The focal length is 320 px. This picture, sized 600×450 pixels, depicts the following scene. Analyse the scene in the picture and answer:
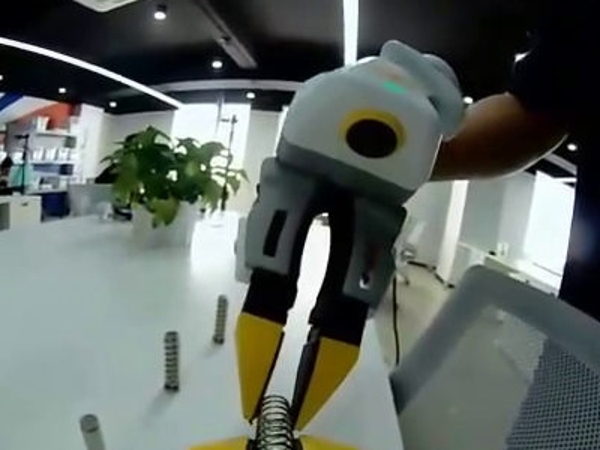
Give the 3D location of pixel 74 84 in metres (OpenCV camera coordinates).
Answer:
(-4.054, -2.929, 4.464)

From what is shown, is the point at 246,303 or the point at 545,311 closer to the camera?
the point at 246,303

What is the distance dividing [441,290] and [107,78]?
6766 millimetres

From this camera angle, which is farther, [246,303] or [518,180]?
[518,180]

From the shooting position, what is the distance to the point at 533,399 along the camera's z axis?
16.9cm

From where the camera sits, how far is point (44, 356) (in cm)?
23.2

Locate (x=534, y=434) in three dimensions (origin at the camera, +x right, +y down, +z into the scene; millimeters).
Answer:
(169, 130, 139)

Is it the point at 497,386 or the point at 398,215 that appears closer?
the point at 398,215

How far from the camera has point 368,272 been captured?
0.158m

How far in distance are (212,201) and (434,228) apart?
4.985 meters

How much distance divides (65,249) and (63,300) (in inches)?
14.67

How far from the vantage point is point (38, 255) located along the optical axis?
56.0cm

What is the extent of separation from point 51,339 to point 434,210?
18.257 ft

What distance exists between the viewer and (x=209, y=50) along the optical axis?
13.988 ft

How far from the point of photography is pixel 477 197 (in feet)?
14.449

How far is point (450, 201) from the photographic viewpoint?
16.330ft

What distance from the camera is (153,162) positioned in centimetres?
77.0

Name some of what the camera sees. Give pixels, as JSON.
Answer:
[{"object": "grey mesh chair", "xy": [557, 444]}, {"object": "spring", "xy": [273, 435]}]
